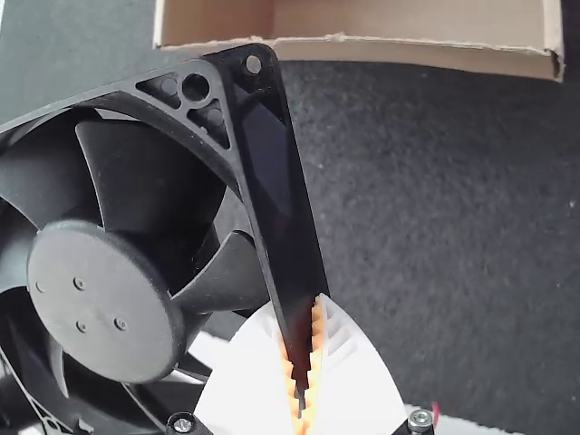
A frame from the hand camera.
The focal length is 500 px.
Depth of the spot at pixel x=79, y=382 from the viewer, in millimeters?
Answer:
~172 mm
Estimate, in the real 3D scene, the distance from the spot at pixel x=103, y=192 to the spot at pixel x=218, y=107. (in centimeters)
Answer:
~5 cm
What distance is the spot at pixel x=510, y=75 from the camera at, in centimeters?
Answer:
~21 cm
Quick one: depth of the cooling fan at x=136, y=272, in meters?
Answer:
~0.13 m
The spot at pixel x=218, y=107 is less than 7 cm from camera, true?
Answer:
no
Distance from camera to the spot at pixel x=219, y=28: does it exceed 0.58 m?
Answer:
no
